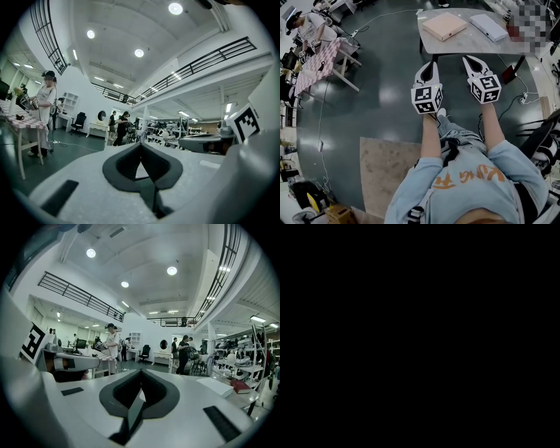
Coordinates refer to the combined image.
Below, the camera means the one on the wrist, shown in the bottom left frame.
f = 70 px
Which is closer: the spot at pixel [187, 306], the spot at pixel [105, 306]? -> spot at pixel [105, 306]
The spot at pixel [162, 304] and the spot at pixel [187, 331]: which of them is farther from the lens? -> spot at pixel [162, 304]
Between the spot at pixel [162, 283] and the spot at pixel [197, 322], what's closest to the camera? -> spot at pixel [197, 322]
